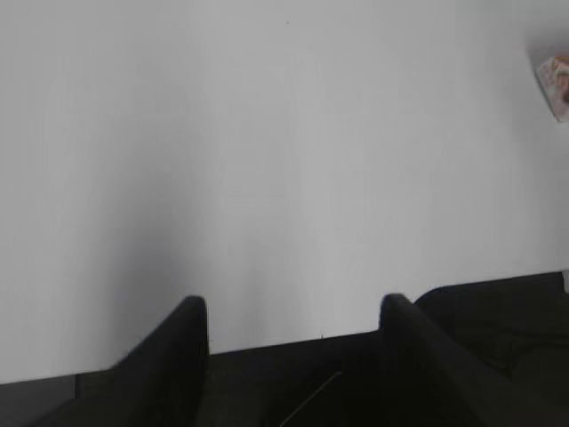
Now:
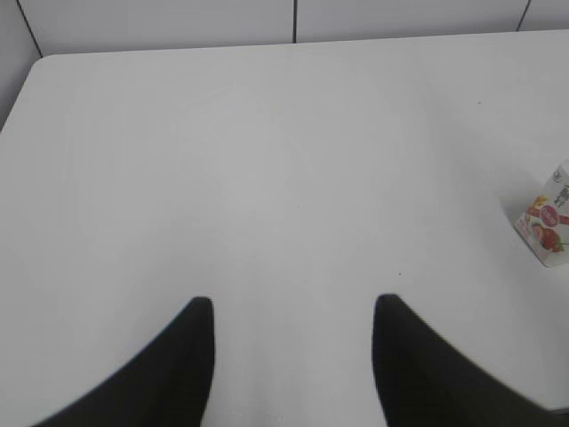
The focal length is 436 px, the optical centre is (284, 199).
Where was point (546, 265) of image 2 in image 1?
[559, 120]
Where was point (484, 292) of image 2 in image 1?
[488, 152]
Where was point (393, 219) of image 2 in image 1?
[397, 63]
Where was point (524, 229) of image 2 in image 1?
[546, 78]
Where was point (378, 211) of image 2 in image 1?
[380, 52]
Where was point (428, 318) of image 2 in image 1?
[424, 181]
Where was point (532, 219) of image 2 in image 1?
[560, 67]
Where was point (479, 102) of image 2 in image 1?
out of view
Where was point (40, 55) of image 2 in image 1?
out of view
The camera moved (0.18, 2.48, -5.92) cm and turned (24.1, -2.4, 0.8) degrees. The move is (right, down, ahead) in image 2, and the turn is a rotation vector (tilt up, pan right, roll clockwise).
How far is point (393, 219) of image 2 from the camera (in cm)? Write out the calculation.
Match in image 1: (397, 63)
Lens distortion: small
Without the rotation = (397, 63) rotated by (-24.1, 2.4, -0.8) degrees = (411, 249)
Parallax in y = 249 - 219 = 30 px
Pixels from centre = 249 - 199 = 50 px
Depth = (focal length * move down - pixels from centre * move ahead) / parallax = (436 * 2.48 - 50 * (-5.92)) / 30 = (1081.28 - (-296)) / 30 = 1377.28 / 30 = 45.9 cm
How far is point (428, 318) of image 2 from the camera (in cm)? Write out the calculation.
Match in image 1: (424, 181)
Lens distortion: small
Without the rotation = (424, 181) rotated by (-24.1, 2.4, -0.8) degrees = (457, 372)
Parallax in y = 372 - 318 = 54 px
Pixels from centre = 372 - 199 = 173 px
Depth = (focal length * move down - pixels from centre * move ahead) / parallax = (436 * 2.48 - 173 * (-5.92)) / 54 = (1081.28 - (-1024.16)) / 54 = 2105.44 / 54 = 39.0 cm
